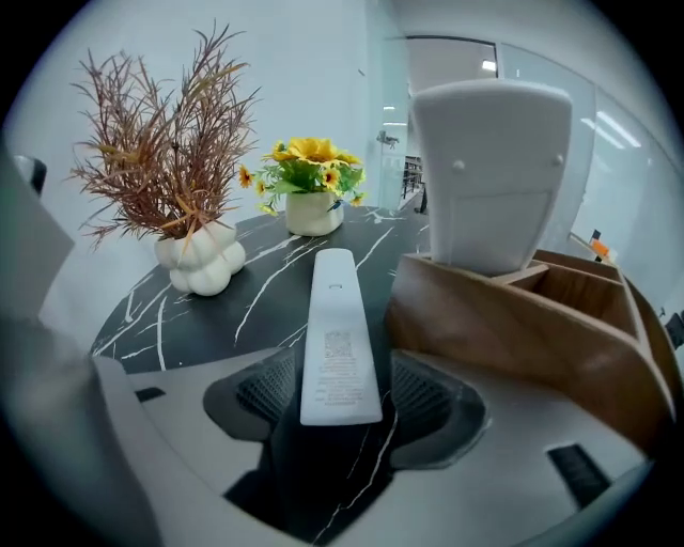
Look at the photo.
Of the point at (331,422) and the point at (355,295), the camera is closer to the point at (331,422).
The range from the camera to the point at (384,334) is 13.8cm.
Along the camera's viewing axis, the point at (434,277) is 7.8cm out.
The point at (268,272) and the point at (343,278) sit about 11.1cm from each other.
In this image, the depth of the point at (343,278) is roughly 16.5cm.
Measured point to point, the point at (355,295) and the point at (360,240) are 15.7cm apart.
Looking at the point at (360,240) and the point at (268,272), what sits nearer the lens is the point at (268,272).
